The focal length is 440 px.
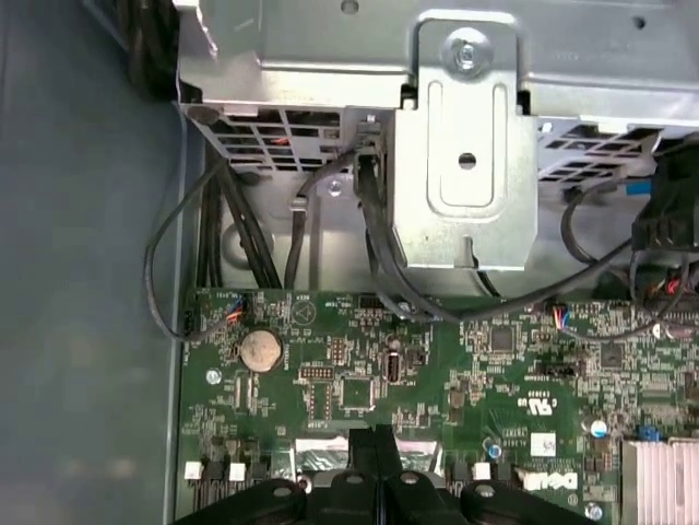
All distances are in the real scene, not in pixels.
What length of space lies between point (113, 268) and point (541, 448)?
21.5 centimetres

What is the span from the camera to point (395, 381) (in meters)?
0.21

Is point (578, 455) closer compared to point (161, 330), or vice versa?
point (161, 330)

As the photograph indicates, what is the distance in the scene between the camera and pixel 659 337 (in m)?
0.23

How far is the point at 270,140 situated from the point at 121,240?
0.233 feet

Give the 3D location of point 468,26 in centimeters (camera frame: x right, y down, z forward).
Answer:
(4.1, -8.1, 14.5)

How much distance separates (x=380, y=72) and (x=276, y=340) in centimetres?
13.0

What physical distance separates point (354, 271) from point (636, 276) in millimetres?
149

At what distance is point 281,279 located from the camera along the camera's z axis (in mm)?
237

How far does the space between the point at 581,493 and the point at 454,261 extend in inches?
6.46

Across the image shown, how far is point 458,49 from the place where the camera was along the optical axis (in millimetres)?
145

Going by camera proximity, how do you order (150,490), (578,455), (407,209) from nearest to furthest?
(407,209) < (150,490) < (578,455)

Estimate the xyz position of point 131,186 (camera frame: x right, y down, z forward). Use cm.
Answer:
(-8.1, -3.0, 16.2)

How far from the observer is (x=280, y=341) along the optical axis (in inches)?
8.46

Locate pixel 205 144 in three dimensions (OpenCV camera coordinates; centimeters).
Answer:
(-7.2, -6.3, 22.2)

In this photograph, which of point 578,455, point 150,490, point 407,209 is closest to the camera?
point 407,209

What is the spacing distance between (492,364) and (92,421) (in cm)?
17.7

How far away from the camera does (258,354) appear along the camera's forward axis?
0.21 meters

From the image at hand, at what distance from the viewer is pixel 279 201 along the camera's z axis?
24.0 cm

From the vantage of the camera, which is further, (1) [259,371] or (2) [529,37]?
(1) [259,371]

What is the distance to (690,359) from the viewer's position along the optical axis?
8.84 inches

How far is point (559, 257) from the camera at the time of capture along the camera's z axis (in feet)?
0.78
